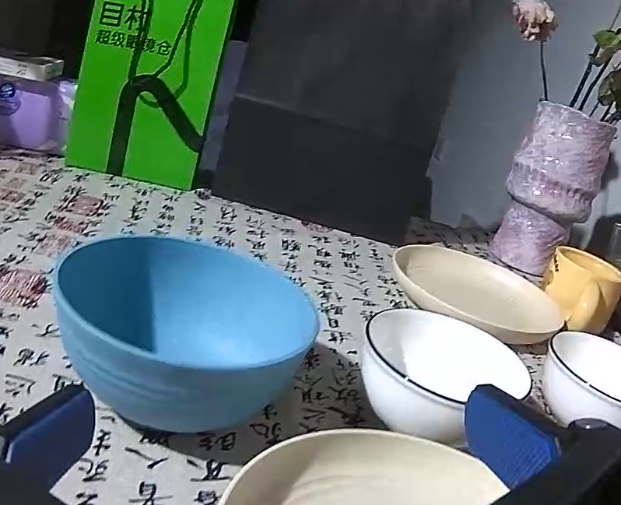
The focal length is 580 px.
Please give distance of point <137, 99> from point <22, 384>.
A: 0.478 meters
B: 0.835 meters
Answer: A: 0.478 meters
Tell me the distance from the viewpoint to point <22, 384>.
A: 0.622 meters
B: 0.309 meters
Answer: B: 0.309 meters
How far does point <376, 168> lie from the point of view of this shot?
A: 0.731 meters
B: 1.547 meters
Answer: A: 0.731 meters
